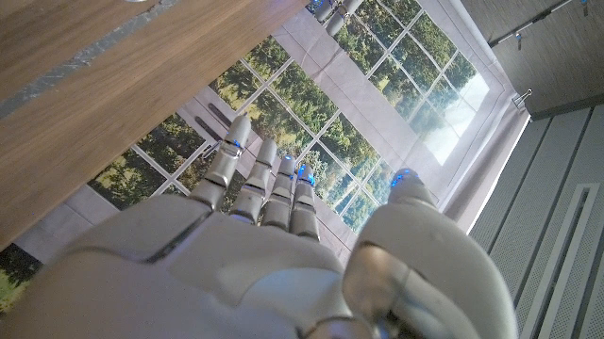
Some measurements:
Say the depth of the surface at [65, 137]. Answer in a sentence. The surface at [65, 137] has a depth from the camera of 31.3 cm.
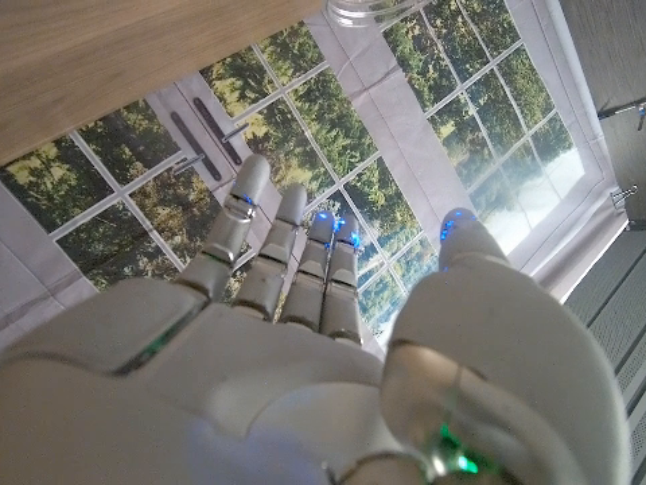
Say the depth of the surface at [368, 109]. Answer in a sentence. The surface at [368, 109] has a depth from the camera of 64.2 cm.
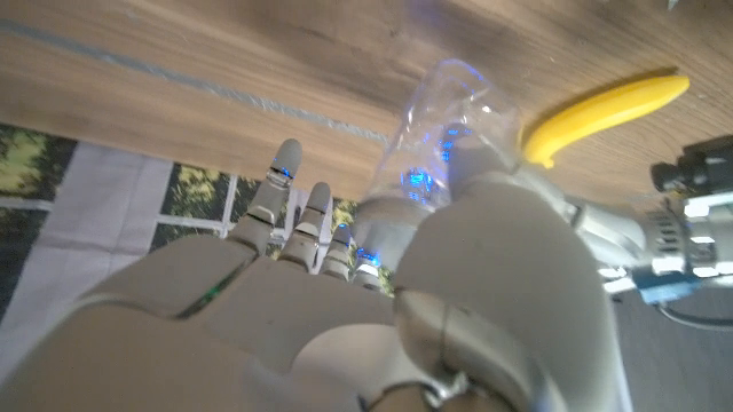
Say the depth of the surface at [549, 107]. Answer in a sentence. The surface at [549, 107] has a depth from the camera of 33.8 cm.
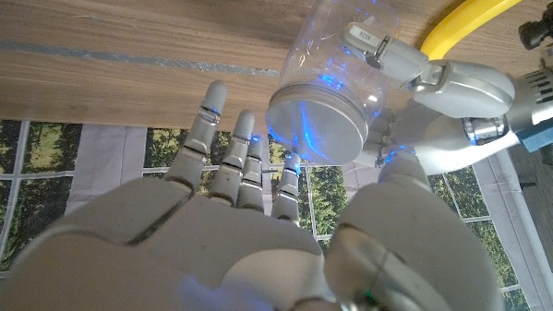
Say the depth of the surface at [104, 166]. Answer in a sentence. The surface at [104, 166] has a depth from the camera of 53.4 cm.
